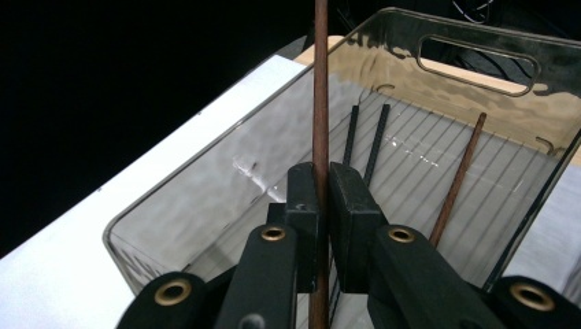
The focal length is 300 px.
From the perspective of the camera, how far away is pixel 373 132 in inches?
10.20

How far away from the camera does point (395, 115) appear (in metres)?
0.266

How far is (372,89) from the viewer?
291 mm

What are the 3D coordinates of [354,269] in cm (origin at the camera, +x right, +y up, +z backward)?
(1.6, -2.6, -7.4)

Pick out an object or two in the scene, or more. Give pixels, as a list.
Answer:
- brown chopstick (319, 82)

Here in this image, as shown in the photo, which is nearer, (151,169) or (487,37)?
(487,37)

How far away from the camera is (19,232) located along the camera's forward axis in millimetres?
306

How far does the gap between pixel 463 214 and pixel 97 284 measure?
0.272m

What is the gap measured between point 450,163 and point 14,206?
414 mm

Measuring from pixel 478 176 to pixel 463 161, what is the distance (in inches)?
0.58

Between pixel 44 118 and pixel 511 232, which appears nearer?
pixel 511 232

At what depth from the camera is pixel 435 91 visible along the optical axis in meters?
0.259

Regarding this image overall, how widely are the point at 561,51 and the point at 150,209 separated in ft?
0.867

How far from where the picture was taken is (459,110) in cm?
24.9

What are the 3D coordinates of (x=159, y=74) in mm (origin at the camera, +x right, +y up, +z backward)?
(-165, 116, -377)

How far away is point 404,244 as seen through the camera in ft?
0.214

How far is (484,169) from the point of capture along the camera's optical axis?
217 mm

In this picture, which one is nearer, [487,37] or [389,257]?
[389,257]
